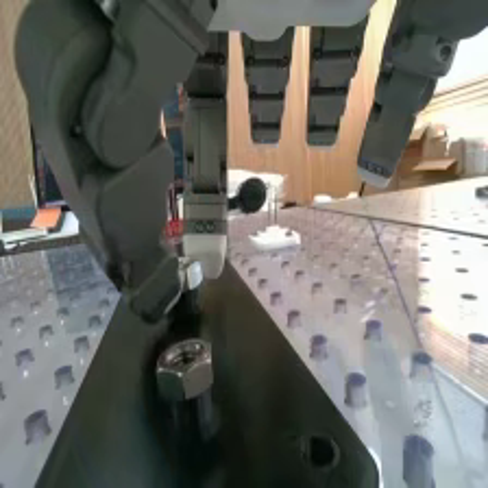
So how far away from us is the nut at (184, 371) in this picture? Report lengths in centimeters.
around 6.7cm
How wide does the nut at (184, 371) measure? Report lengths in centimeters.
around 1.3cm
